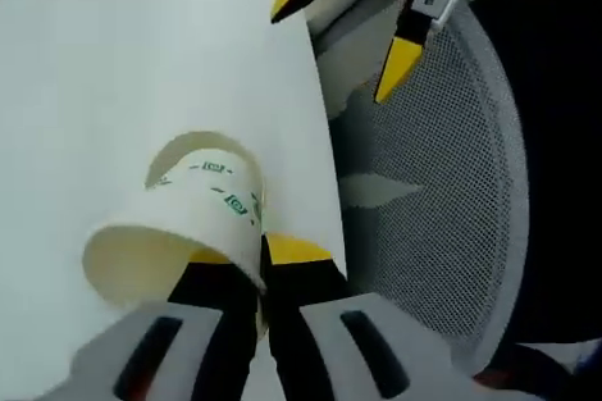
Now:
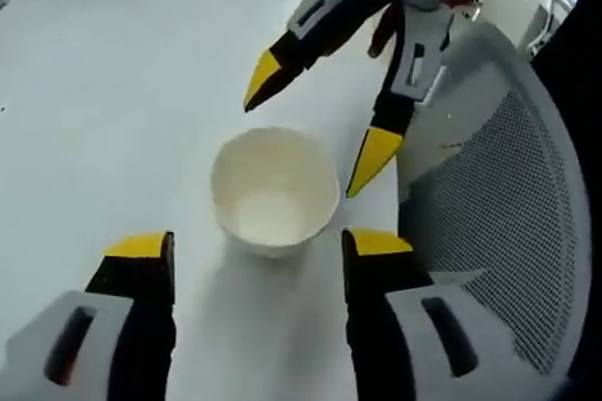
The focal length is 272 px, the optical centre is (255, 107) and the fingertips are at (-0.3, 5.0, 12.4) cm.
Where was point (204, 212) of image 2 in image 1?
[160, 180]
